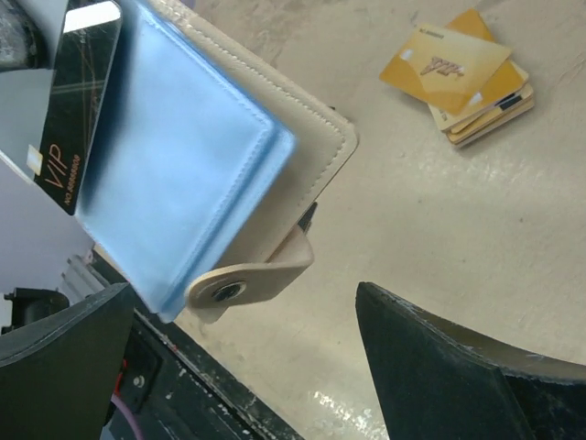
> please estimate depth for the gold card at pixel (446, 61)
11.5 inches
> Width of the gold card at pixel (446, 61) please.
2.2 inches
